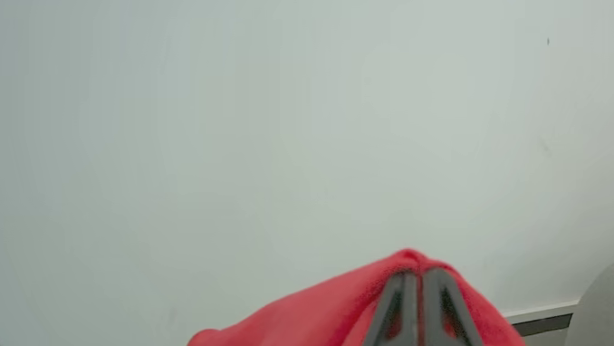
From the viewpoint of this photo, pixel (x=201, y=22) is 24.6 inches away.
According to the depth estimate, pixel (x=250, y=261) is 29.0 inches from the camera.
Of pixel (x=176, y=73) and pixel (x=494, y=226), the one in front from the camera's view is pixel (x=176, y=73).
